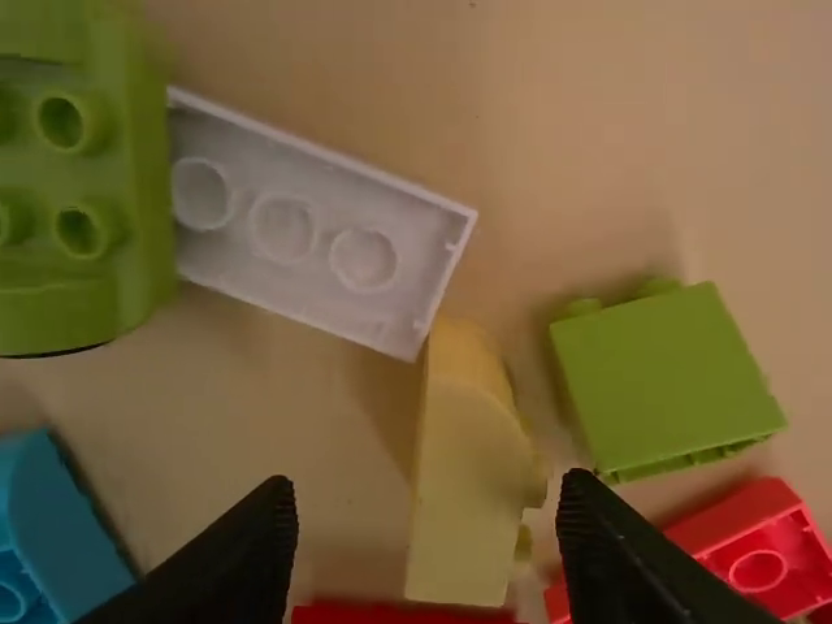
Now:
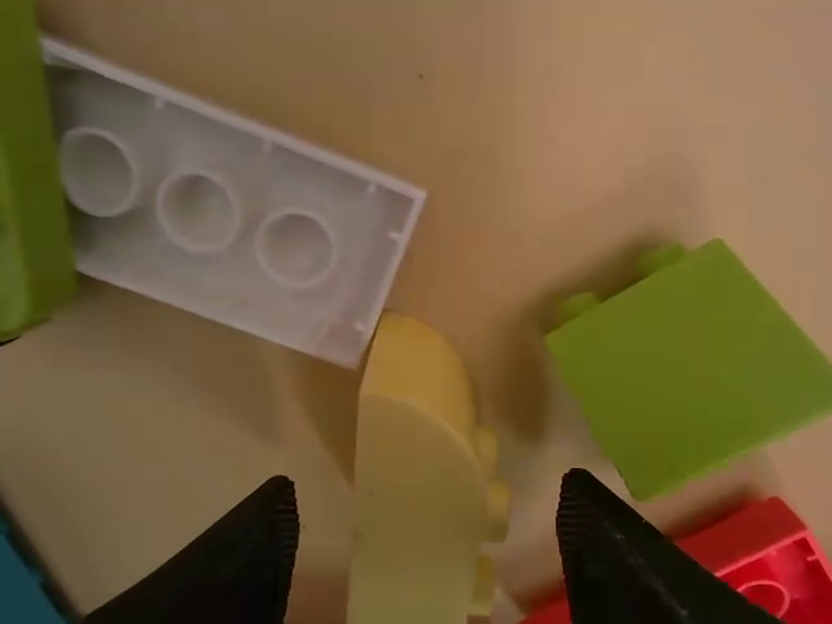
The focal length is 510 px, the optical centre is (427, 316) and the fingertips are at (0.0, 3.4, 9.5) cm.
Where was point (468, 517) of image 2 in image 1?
[511, 486]
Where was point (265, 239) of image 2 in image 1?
[339, 251]
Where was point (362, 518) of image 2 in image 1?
[424, 485]
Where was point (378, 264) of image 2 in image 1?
[435, 272]
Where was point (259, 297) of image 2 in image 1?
[332, 300]
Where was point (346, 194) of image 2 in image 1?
[408, 213]
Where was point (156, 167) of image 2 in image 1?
[250, 190]
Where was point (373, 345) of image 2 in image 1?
[429, 341]
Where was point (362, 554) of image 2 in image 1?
[422, 517]
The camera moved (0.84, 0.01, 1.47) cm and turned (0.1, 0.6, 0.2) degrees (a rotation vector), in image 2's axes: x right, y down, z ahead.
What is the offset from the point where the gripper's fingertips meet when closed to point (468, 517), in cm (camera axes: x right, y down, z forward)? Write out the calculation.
Match in image 1: (511, 486)
Lens distortion: small
With the camera's turn undone = (511, 486) rotated by (-0.1, -0.6, -0.2) degrees = (506, 486)
Disparity in x = 506 - 468 = 38 px
Pixels from centre = 506 - 427 = 79 px
Depth = (focal length · move right - pixels from centre · move ahead) / disparity = (510 · 0.84 - 79 · 1.47) / 38 = (428.4 - 116.13) / 38 = 312.27 / 38 = 8.2 cm
Right of the camera = (x - centre x) · depth / focal length = (468 - 427) · 8.2 / 510 = 0.7 cm
Down from the camera = (y - centre y) · depth / focal length = (517 - 316) · 8.2 / 510 = 3.2 cm
From the fingertips = (right, down, depth) - fingertips = (0.7, 3.2, 8.2) - (0.0, 3.4, 9.5) = (0.7, -0.2, -1.3) cm
If I closed now, would that point be between the fingertips? yes
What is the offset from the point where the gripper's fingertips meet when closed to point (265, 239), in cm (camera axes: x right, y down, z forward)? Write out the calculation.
Match in image 1: (339, 251)
Lens distortion: small
With the camera's turn undone = (339, 251) rotated by (-0.1, -0.6, -0.2) degrees = (333, 252)
Disparity in x = 333 - 265 = 68 px
Pixels from centre = 333 - 427 = -94 px
Depth = (focal length · move right - pixels from centre · move ahead) / disparity = (510 · 0.84 - (-94) · 1.47) / 68 = (428.4 - (-138.18)) / 68 = 566.58 / 68 = 8.3 cm
Right of the camera = (x - centre x) · depth / focal length = (265 - 427) · 8.3 / 510 = -2.6 cm
Down from the camera = (y - centre y) · depth / focal length = (239 - 316) · 8.3 / 510 = -1.3 cm
From the fingertips = (right, down, depth) - fingertips = (-2.6, -1.3, 8.3) - (0.0, 3.4, 9.5) = (-2.6, -4.7, -1.2) cm
If I closed now, would that point be between the fingertips? no
